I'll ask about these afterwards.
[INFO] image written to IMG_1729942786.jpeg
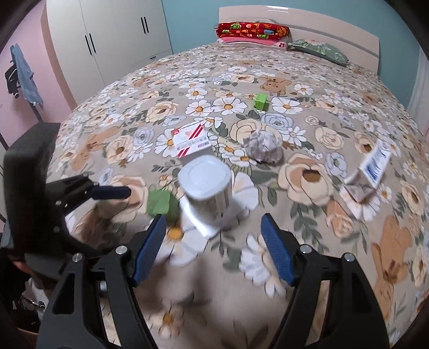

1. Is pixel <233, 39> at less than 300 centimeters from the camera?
yep
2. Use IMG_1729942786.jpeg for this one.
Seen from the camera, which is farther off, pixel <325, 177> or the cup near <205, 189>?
pixel <325, 177>
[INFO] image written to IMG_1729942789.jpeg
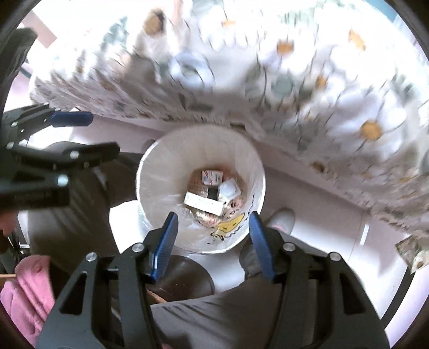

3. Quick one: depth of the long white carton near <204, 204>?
48.3 centimeters
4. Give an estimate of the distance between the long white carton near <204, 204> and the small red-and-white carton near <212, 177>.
9.0 centimeters
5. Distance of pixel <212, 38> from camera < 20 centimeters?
yep
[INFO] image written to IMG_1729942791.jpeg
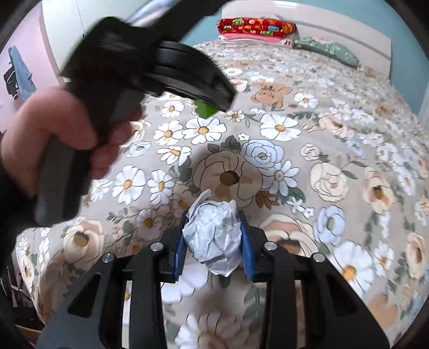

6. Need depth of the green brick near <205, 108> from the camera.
17.2 centimeters
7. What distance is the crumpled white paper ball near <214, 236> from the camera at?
9.0 centimeters
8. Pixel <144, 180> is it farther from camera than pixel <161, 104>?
nope
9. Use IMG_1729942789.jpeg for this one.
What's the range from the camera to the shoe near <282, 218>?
48.2 centimeters
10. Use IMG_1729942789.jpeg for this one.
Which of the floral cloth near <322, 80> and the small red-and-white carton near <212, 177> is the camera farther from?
the small red-and-white carton
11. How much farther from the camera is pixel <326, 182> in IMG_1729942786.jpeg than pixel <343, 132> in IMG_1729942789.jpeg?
8.9 centimeters
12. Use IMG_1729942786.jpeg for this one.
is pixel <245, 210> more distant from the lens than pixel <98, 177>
nope
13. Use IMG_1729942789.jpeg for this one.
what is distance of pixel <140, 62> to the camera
13.6 centimeters
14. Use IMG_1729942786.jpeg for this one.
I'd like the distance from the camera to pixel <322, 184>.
19.2 centimeters
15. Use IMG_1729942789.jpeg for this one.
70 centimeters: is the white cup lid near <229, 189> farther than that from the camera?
nope
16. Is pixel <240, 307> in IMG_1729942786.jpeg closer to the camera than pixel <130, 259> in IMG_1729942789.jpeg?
nope
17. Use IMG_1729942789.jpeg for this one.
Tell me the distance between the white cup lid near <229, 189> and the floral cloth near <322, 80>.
44.0 centimeters
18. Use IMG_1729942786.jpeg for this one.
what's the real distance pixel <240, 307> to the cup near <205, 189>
11.8 centimeters
